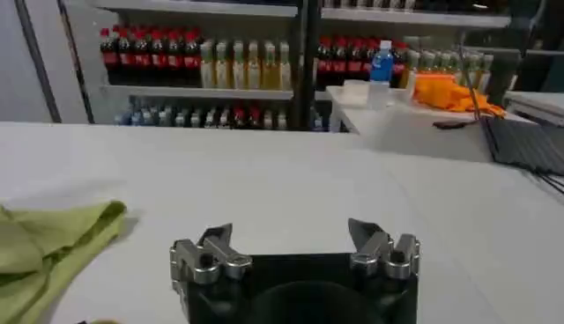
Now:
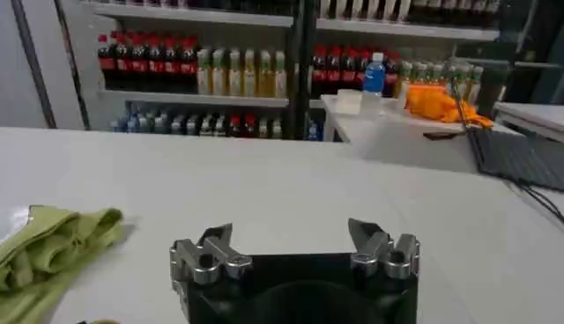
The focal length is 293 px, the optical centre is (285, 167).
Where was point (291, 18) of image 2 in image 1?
[295, 8]
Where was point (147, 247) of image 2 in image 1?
[153, 241]
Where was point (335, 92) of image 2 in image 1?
[341, 84]
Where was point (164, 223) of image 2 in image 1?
[170, 216]
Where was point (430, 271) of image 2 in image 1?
[447, 263]
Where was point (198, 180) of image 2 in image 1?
[204, 172]
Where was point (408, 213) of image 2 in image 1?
[421, 203]
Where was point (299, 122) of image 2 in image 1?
[304, 115]
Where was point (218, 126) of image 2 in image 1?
[222, 120]
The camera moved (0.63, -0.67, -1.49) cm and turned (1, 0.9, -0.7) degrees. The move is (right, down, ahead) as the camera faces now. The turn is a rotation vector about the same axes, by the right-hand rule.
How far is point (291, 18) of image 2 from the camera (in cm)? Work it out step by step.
Same point in image 1: (295, 8)
Lens distortion: small
With the camera's turn undone = (295, 8) rotated by (-1, -0.9, 0.7) degrees = (292, 15)
Parallax in y = 15 - 18 = -3 px, too small to triangulate
Estimated depth ≈ 128.8 cm
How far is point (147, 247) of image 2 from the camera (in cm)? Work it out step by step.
Same point in image 1: (153, 241)
Lens distortion: small
With the camera's turn undone = (153, 241) rotated by (-1, -0.9, 0.7) degrees = (146, 245)
Parallax in y = 245 - 247 = -2 px, too small to triangulate
Estimated depth ≈ 36.4 cm
